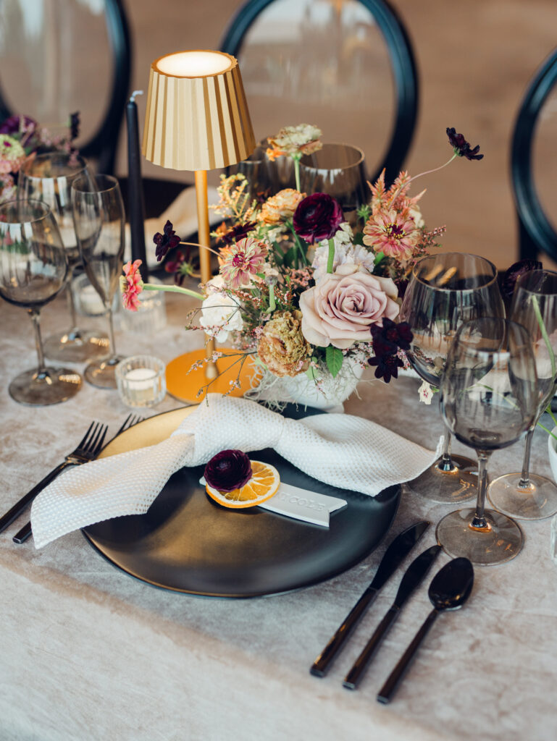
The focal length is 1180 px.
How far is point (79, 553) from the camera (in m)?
1.056
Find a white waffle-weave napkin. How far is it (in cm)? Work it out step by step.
Pixel: (212, 435)
Edge pixels: (37, 497), (440, 441)
Size in the image = sqrt((440 - 37)**2 + (497 - 441)**2) = 407 px
Physical size ~ 38.2 cm
Distance from the camera = focal length * physical size / size in the image = 1180 * 38.2 / 407 = 110.8 cm
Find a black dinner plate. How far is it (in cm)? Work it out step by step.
Pixel: (235, 535)
Edge pixels: (85, 529), (379, 540)
Size in the image = sqrt((379 - 85)**2 + (540 - 529)**2) = 294 px
Physical size ~ 25.8 cm
Distance from the camera = focal length * physical size / size in the image = 1180 * 25.8 / 294 = 103.6 cm
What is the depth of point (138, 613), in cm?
99.8
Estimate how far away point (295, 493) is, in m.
1.088
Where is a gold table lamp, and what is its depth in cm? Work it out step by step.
Pixel: (198, 145)
Edge pixels: (195, 50), (195, 399)
Size in the image = 399 - 50 = 349 px
Physical size ~ 35.1 cm
Distance from the camera = focal length * physical size / size in the image = 1180 * 35.1 / 349 = 118.7 cm
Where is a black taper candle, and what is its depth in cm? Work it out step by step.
Pixel: (135, 187)
Edge pixels: (133, 90), (144, 280)
Size in the image = sqrt((144 - 133)**2 + (280 - 90)**2) = 190 px
Physical size ~ 21.4 cm
Distance from the camera = focal length * physical size / size in the image = 1180 * 21.4 / 190 = 132.9 cm
